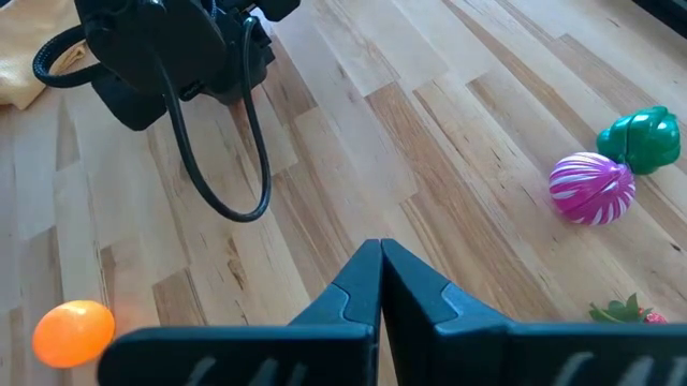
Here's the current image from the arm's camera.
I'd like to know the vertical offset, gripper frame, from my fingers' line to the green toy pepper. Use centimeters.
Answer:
up: 0.4 cm
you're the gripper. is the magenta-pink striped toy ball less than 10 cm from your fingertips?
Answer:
no
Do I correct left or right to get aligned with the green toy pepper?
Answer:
right
